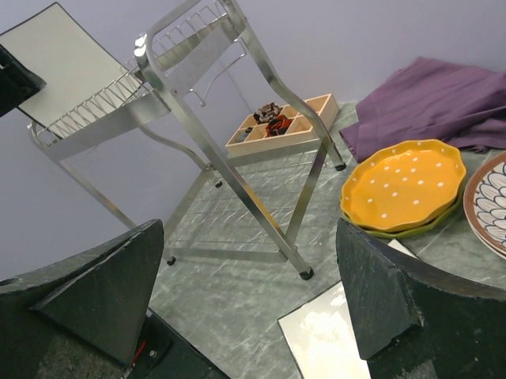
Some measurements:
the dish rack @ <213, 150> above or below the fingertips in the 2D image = above
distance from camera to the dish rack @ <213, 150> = 37.1 centimetres
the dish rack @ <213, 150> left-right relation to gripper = left
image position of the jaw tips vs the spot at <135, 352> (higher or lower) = higher
